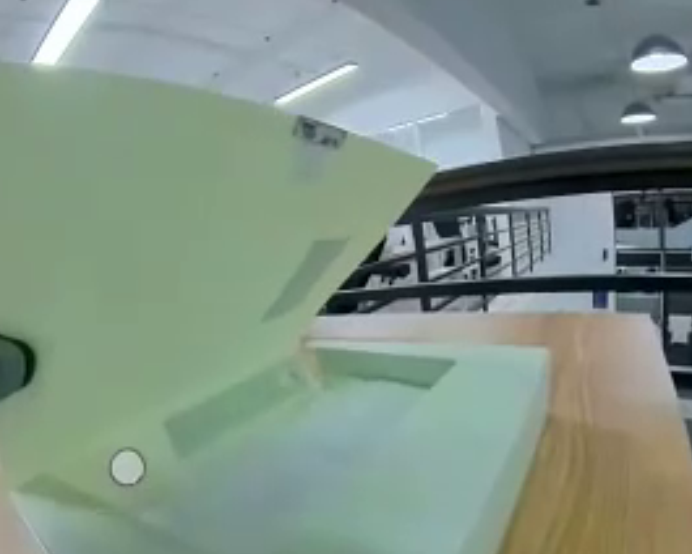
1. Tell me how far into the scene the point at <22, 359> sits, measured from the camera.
About 131 mm from the camera.
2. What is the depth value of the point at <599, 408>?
Around 314 mm.
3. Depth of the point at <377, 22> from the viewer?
Roughly 2375 mm from the viewpoint.
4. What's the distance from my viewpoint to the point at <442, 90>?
The camera is 5471 mm from the point at <442, 90>.
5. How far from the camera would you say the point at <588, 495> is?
Looks like 207 mm.
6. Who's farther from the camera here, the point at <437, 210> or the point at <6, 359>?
The point at <437, 210> is the more distant one.
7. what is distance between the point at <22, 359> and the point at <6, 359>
Just about 11 mm.
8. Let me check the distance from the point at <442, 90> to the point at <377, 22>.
3449 mm
